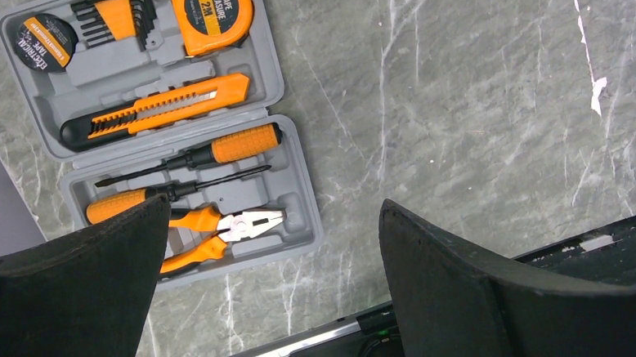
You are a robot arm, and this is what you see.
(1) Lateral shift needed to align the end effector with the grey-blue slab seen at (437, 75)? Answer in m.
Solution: 0.131 m to the right
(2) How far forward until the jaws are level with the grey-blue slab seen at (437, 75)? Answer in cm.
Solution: approx. 16.6 cm
